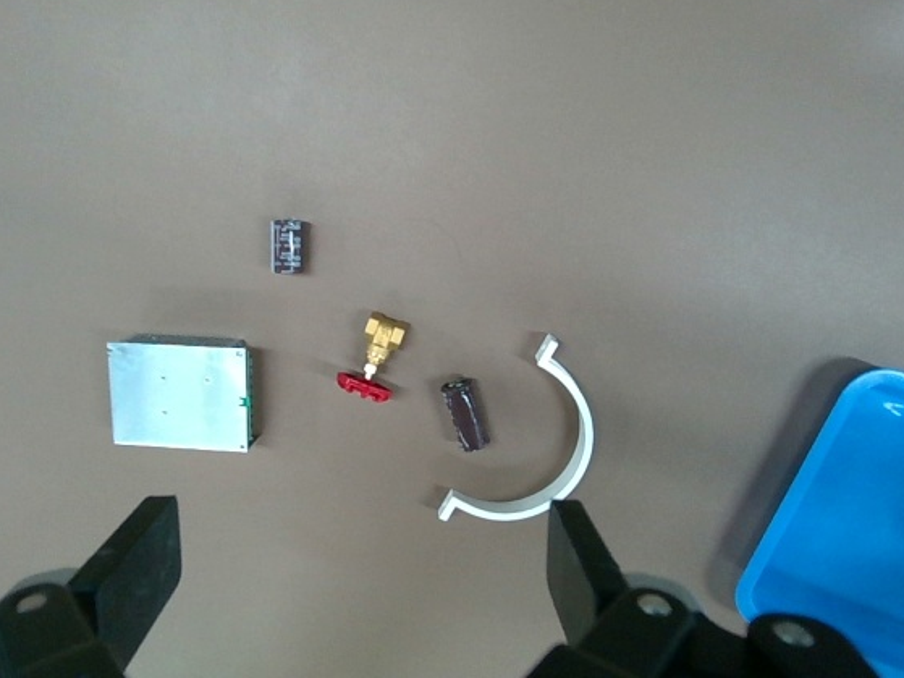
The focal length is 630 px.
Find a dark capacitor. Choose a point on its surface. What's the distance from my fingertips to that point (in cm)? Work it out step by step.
Where the fingertips would meet: at (363, 533), depth ≈ 16.4 cm
Dark capacitor: at (460, 395), depth ≈ 56.3 cm
Ahead = object depth − fingertip depth = 56.3 − 16.4 = 39.9 cm
Right of the fingertips ≈ 6.1 cm
Down from the fingertips ≈ 2.7 cm
Straight-line distance = √(ahead² + right² + down²) = √(39.9² + 6.1² + 2.7²) = 40.5 cm
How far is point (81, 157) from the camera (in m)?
0.576
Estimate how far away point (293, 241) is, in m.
0.552
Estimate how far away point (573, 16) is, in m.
0.524
